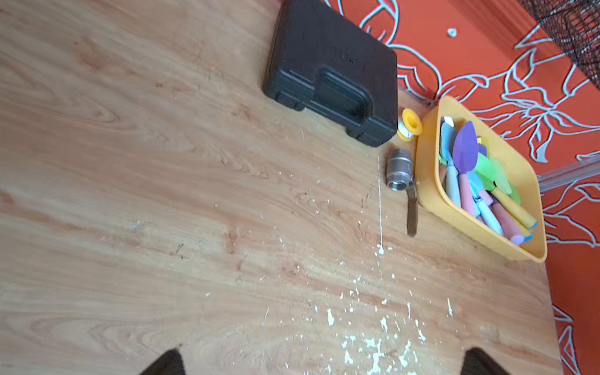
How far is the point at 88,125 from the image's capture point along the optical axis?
0.339 meters

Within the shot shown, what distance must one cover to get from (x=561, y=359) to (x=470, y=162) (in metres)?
0.479

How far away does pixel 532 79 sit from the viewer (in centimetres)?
59.8

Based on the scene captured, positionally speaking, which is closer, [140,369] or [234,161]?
[140,369]

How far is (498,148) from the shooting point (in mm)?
642

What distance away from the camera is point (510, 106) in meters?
0.662

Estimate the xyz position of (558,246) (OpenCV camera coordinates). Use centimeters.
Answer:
(73.4, 15.6, 75.4)

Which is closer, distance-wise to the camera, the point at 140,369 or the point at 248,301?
the point at 140,369

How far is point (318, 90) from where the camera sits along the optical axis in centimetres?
47.1

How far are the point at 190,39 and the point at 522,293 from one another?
80.5cm

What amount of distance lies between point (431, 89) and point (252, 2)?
0.430 metres

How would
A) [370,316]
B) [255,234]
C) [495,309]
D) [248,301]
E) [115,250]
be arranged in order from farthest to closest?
[495,309], [370,316], [255,234], [248,301], [115,250]

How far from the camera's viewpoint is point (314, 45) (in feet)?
1.487

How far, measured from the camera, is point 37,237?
28.8 centimetres

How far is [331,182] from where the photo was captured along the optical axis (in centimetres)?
46.6

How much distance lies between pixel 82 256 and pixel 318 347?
11.05 inches

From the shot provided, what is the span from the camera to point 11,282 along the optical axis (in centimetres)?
26.9

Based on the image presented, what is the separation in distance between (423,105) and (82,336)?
70.9 cm

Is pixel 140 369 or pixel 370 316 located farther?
pixel 370 316

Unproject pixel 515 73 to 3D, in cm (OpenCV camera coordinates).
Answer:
(46.4, -22.9, 59.5)

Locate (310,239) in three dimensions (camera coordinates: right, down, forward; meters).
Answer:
(0.017, 0.071, 0.415)

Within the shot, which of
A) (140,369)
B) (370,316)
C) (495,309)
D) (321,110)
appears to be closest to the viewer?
(140,369)

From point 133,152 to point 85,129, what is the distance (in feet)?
0.163
